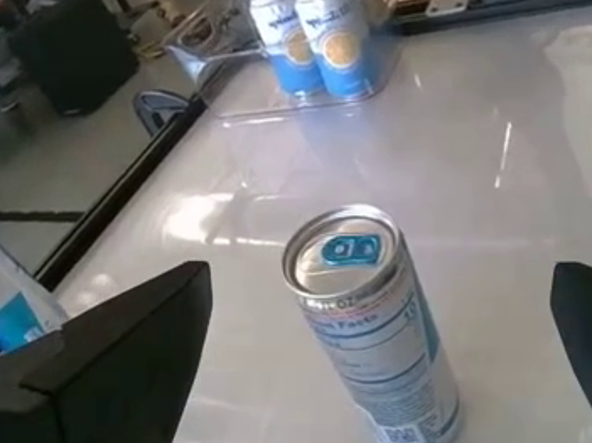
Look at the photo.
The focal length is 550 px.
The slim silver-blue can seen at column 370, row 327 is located 11.4 cm from the end effector's fingertips.
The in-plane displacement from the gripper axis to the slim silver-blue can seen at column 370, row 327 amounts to 0.2 cm right and 6.9 cm down.
